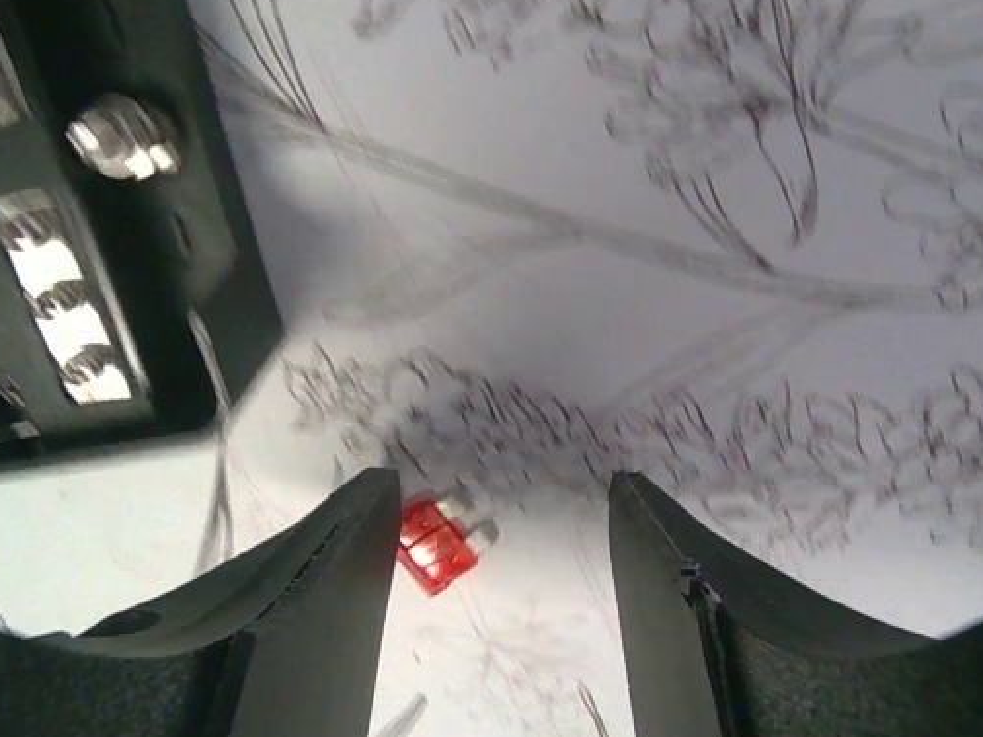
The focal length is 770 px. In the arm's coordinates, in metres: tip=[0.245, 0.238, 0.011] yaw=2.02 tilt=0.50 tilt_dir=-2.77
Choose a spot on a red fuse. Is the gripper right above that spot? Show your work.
Red fuse: at (437, 552)
Going straight down, the gripper lands at: (486, 478)
Gap right in the image: about -0.010 m
Gap up in the image: about -0.016 m
Image right, in the arm's axes = (cos(yaw), sin(yaw)) = (cos(2.02), sin(2.02)) = (-0.434, 0.901)
Image up, in the arm's axes = (-sin(yaw), cos(yaw)) = (-0.901, -0.434)
Move = gap right * image right + gap up * image up = -0.010 * (-0.434, 0.901) + (-0.016) * (-0.901, -0.434) = (0.019, -0.002) m
New position = tip + move = (0.245, 0.238) + (0.019, -0.002) = (0.264, 0.236) m
Length of the move = sqrt(0.019^2 + (-0.002)^2) = 0.019 m
Lined up (within 0.02 m)? 0.019 < 0.02, so yes
